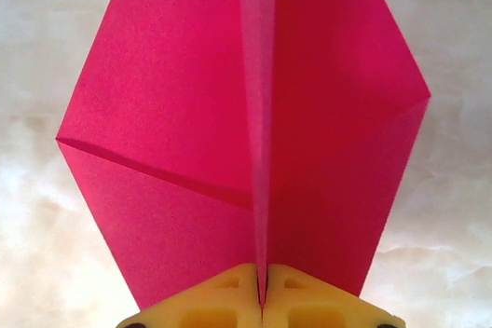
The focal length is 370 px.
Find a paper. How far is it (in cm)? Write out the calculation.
Pixel: (243, 117)
Edge pixels: (66, 113), (423, 113)
Apparent size = 423 − 66 = 357 px
Physical size ≈ 9.2 cm
Distance = focal length × physical size ÷ apparent size = 370 × 9.2 ÷ 357 = 9.5 cm
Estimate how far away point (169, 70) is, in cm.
9.3
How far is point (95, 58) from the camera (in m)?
0.09
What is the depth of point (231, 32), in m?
0.09
